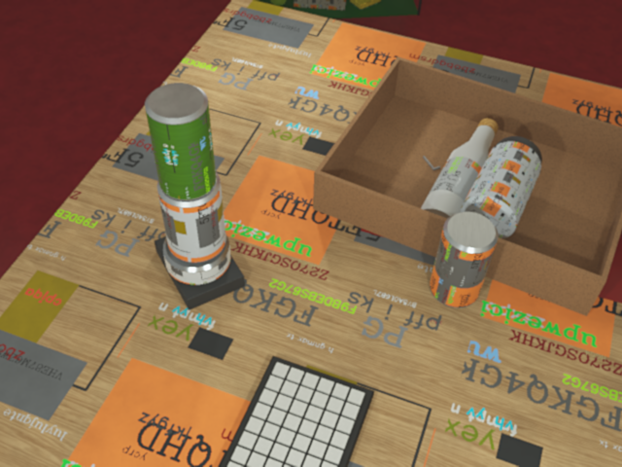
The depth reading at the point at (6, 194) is 232cm.
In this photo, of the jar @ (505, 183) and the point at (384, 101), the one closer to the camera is the jar @ (505, 183).
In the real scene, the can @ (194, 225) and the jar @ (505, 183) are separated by 41cm, point to point.
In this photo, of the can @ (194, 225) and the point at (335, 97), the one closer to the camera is the can @ (194, 225).
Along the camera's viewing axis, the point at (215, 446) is 83cm out.
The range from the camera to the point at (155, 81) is 270cm.
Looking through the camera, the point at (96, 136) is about 250cm away.
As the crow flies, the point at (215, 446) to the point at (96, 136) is 187cm.
